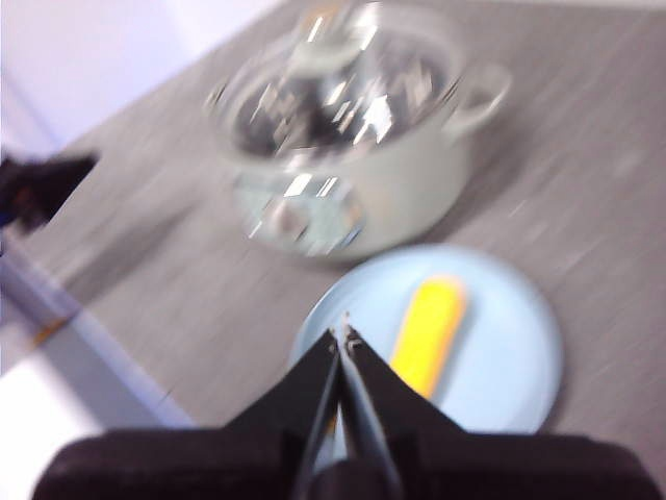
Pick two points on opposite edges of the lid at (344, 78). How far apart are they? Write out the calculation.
Actual span ≈ 24.3 cm
Opposite edges: (213, 99), (458, 61)
Span in pixels = √((458 − 213)² + (99 − 61)²) = 248 px
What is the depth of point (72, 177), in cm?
46.5
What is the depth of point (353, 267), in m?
0.465
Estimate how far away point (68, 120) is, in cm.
134.6
